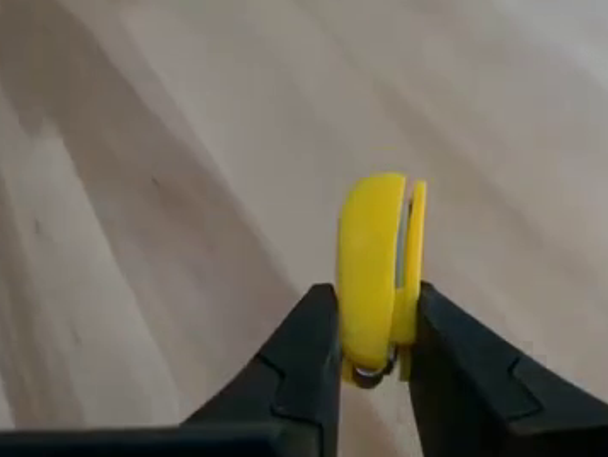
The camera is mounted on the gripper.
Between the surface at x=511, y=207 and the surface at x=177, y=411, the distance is 11.9 centimeters.
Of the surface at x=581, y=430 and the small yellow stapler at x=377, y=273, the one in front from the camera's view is the surface at x=581, y=430.
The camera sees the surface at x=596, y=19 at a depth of 20.9 centimeters.
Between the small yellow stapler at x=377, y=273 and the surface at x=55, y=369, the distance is 11.5 centimeters.
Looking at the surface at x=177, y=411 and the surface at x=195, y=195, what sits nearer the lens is the surface at x=177, y=411.
